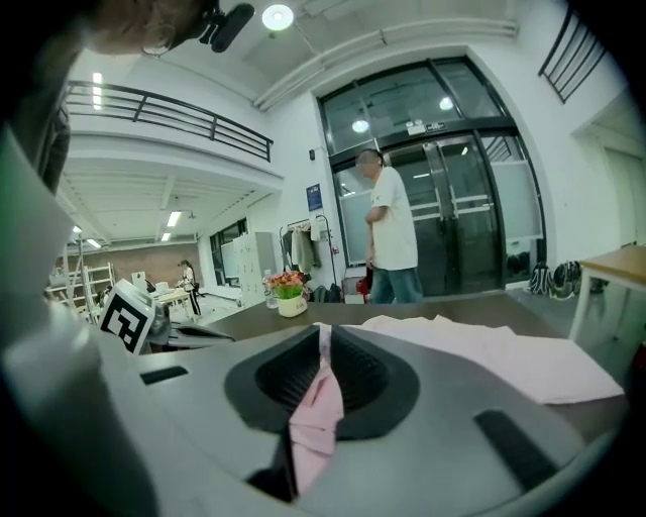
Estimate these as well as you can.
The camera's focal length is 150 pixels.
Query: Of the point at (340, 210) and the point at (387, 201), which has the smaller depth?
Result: The point at (387, 201)
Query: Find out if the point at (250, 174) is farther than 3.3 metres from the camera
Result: No
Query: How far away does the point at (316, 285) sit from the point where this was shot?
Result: 2.79 metres
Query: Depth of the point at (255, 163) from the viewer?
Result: 2.33 metres
